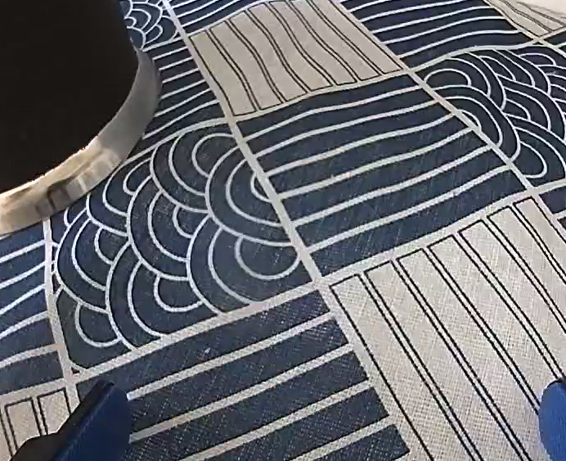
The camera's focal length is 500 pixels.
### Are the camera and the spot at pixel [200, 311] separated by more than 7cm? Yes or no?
Yes.

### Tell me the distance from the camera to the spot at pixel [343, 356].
Close to 12.0cm.

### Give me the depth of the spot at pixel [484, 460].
That's 10.0cm.

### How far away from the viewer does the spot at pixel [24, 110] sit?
13.9cm from the camera.

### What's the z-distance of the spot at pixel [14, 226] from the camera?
Estimated at 15.7cm.

